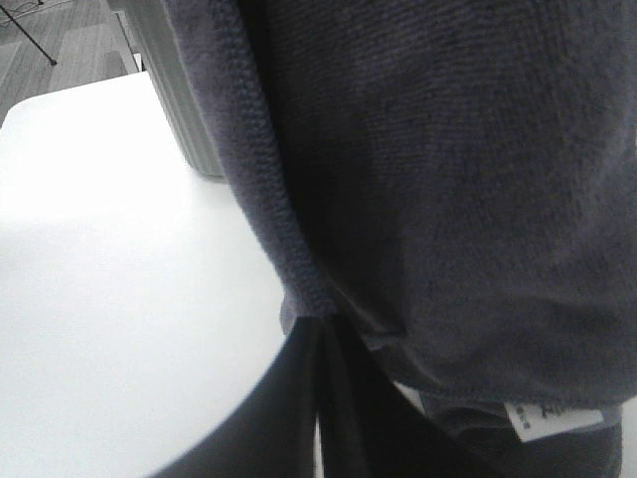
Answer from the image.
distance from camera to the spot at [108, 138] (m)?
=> about 0.511 m
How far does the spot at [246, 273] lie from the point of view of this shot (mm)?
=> about 367 mm
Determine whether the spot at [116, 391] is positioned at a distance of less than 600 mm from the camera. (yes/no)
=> yes
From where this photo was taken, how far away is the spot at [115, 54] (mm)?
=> about 2479 mm
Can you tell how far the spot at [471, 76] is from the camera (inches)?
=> about 3.5 in
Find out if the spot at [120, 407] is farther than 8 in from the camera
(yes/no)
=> yes
